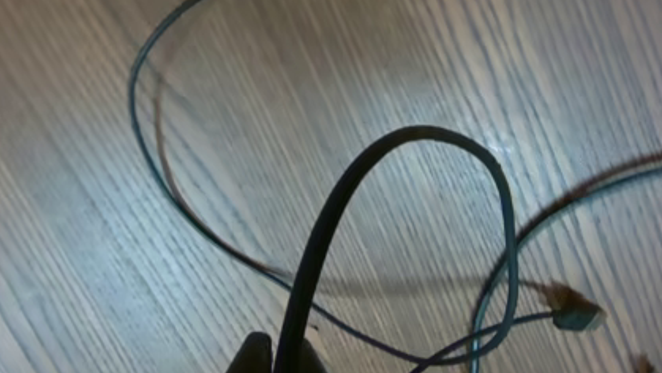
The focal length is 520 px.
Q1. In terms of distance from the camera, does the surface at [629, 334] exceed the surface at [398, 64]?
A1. yes

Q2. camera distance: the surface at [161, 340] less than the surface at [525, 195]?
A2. no

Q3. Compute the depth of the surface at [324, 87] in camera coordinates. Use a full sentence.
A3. The surface at [324, 87] is at a depth of 25.9 centimetres.

